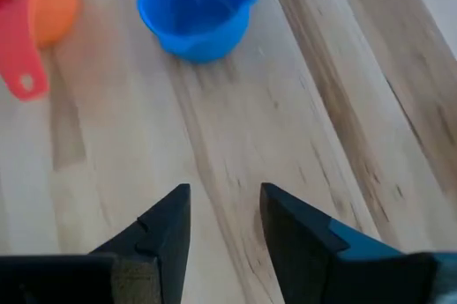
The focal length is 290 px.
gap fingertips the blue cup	17.1 cm
